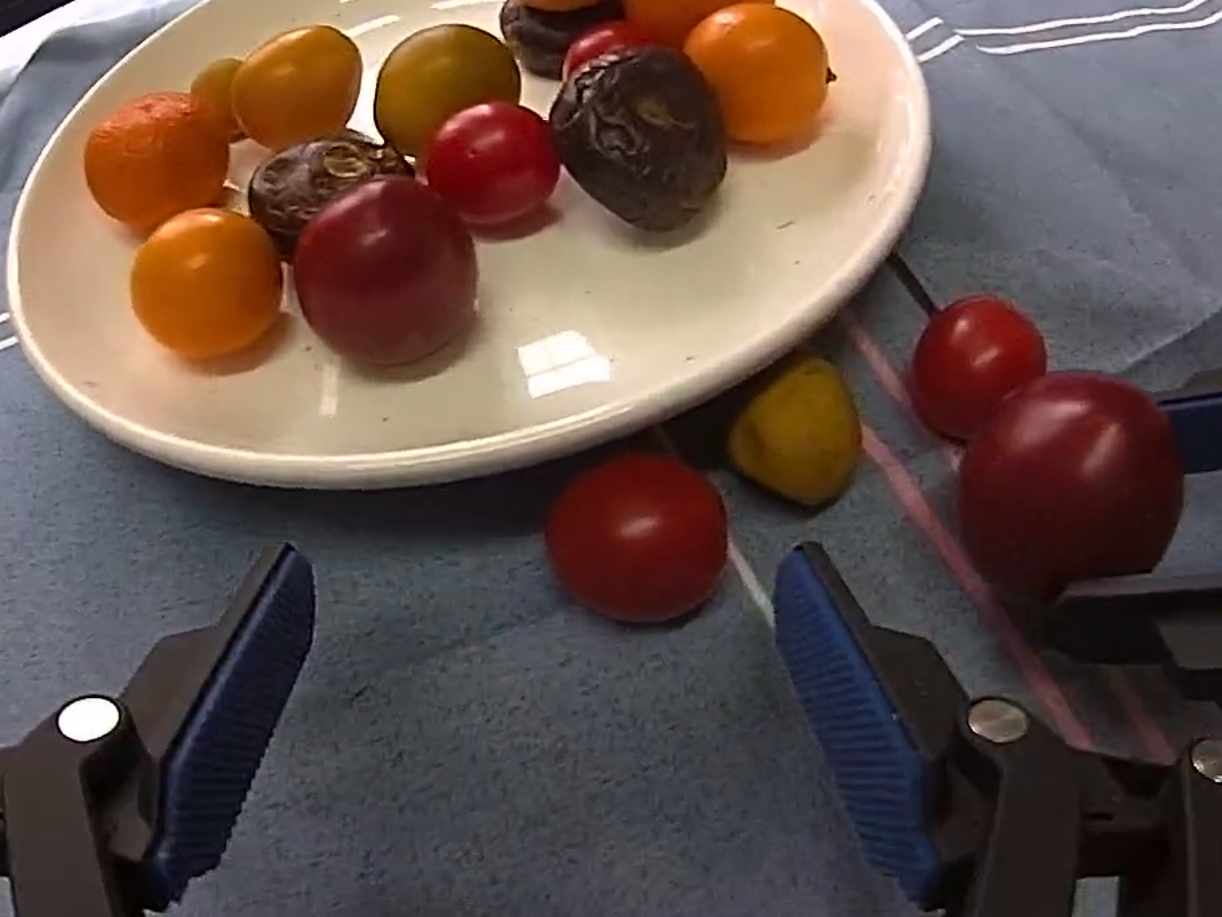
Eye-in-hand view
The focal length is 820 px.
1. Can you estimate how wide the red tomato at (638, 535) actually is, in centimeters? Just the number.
3.0
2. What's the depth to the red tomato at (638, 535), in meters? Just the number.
0.128
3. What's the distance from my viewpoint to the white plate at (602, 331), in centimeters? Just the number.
17.8
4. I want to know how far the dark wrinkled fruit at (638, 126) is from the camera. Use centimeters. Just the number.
17.7
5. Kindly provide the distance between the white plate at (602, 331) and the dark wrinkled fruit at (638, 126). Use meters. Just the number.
0.047
